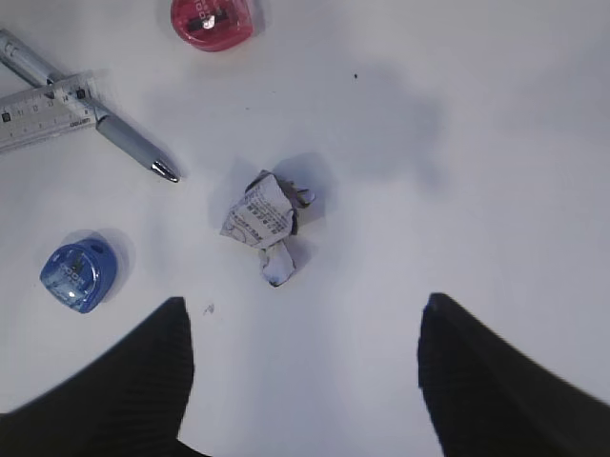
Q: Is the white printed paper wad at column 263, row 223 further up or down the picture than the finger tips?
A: Up.
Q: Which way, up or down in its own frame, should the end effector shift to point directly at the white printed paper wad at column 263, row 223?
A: Down.
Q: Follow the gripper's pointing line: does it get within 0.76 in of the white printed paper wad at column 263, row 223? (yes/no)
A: No.
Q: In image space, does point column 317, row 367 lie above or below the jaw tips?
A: Below.
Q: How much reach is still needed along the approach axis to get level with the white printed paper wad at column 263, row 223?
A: 13.3 cm.
